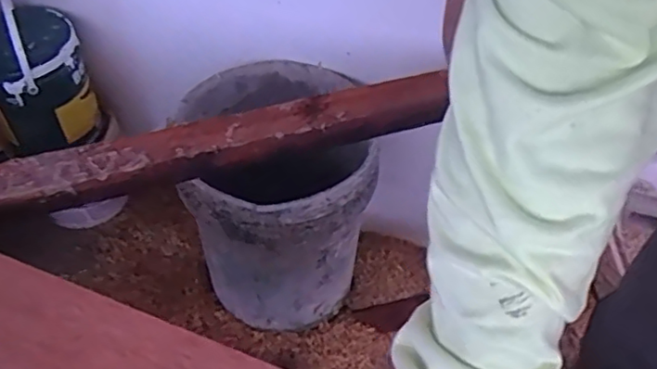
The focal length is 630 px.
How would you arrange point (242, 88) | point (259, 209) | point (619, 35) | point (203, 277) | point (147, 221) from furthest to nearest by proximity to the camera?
point (147, 221) → point (203, 277) → point (242, 88) → point (259, 209) → point (619, 35)

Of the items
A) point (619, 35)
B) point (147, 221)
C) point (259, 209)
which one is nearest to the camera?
point (619, 35)

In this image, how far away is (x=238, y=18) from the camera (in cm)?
117.9

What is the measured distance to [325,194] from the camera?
2.674ft

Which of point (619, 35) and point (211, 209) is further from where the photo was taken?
point (211, 209)

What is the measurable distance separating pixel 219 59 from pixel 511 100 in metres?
1.01

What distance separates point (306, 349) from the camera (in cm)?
106.7

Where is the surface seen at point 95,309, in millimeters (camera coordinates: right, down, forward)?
(-193, 103, 518)

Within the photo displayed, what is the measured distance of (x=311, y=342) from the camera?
1.08 meters

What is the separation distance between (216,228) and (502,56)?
2.092 ft

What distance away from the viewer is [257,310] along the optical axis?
102.4cm

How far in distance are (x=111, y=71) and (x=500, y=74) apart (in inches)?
40.32

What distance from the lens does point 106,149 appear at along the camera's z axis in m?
0.67

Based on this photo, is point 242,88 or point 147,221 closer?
point 242,88

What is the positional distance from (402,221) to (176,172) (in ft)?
1.75

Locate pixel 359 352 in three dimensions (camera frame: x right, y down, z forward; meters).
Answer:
(0.053, 0.288, 1.072)

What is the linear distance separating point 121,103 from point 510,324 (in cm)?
107.1

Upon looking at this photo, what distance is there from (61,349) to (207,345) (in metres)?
0.11

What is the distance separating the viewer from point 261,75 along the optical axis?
1002mm

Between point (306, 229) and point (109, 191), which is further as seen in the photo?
point (306, 229)

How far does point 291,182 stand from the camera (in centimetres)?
81.5

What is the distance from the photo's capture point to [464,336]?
31.2 cm

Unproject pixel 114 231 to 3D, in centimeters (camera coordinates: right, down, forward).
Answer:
(-42.1, 9.2, 123.3)
